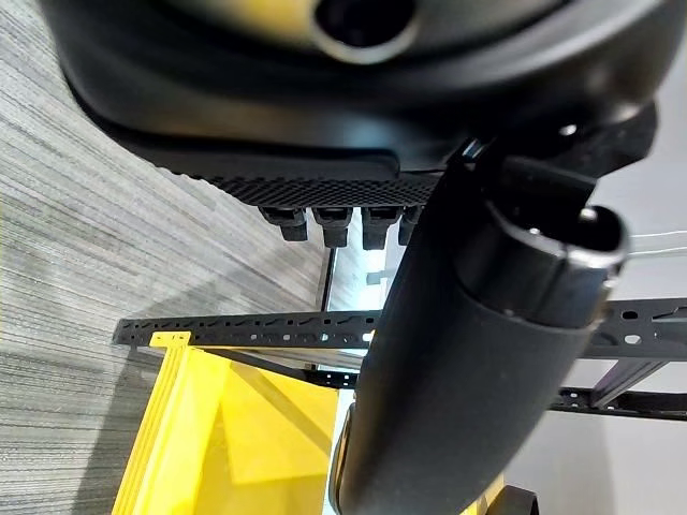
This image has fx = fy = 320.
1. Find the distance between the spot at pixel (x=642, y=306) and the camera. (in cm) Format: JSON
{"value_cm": 28.3}
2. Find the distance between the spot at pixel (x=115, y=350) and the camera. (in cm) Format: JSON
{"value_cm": 53.8}
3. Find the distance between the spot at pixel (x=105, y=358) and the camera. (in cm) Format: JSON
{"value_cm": 52.6}
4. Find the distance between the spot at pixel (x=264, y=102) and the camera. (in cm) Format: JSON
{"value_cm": 5.1}
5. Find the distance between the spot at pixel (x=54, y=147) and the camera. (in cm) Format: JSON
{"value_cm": 47.7}
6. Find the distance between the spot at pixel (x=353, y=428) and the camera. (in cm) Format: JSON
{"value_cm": 8.2}
